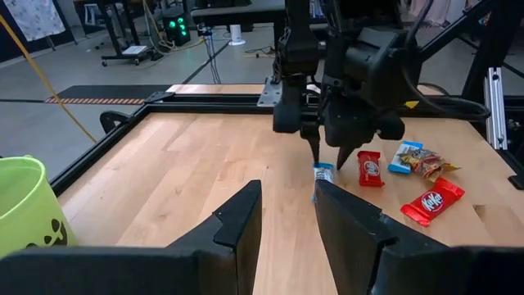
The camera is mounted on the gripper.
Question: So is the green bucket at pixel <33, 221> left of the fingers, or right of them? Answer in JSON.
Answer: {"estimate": "left"}

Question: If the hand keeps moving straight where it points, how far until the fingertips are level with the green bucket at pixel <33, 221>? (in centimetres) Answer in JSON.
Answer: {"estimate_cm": 13.7}

